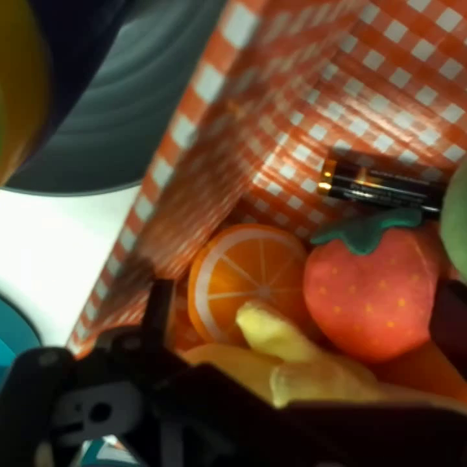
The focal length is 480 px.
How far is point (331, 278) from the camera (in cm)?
16.4
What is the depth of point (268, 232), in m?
0.19
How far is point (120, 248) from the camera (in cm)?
10.6
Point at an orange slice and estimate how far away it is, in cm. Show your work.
Pixel: (246, 266)
Endpoints: (188, 289), (302, 279)
Size in the image = √((302 - 188)² + (289 - 279)²) = 114 px
Real size ≈ 4.3 cm
Distance = focal length · real size / size in the image = 480 · 4.3 / 114 = 18.1 cm
